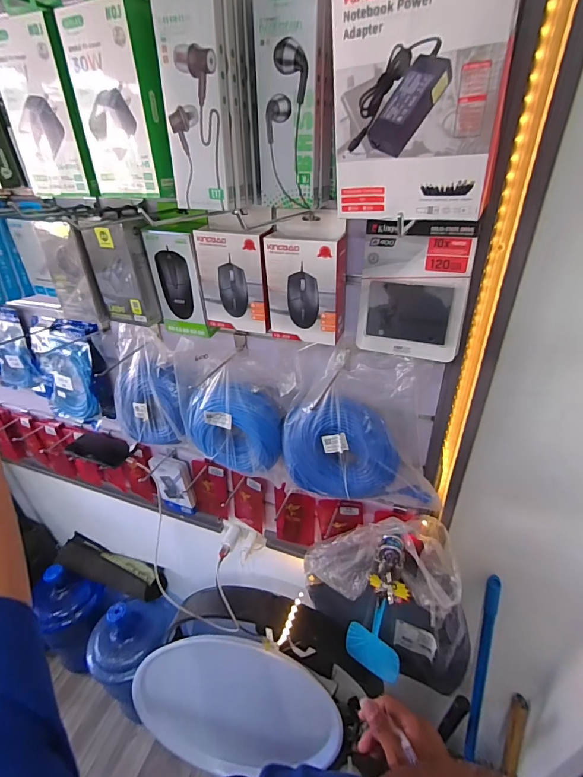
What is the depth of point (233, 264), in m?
0.53
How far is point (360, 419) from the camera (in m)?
0.57
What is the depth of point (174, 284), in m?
0.56
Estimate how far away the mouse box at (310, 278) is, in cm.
52.3
